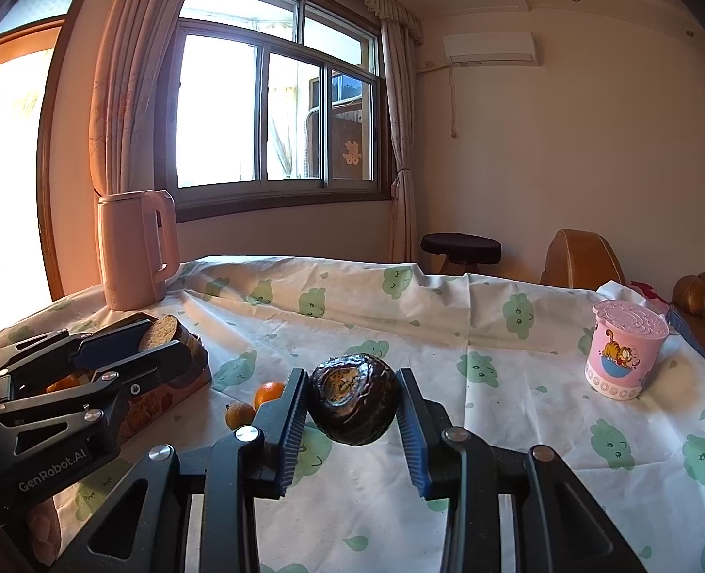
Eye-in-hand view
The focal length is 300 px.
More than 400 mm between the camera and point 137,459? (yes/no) no
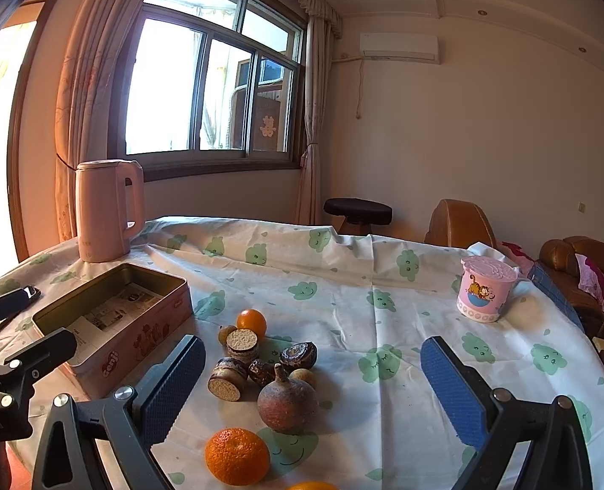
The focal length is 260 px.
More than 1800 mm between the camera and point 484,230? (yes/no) no
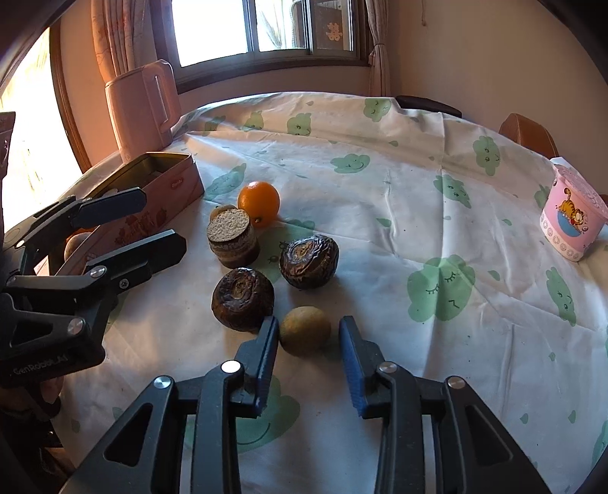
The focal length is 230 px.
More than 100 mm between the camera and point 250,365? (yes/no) no
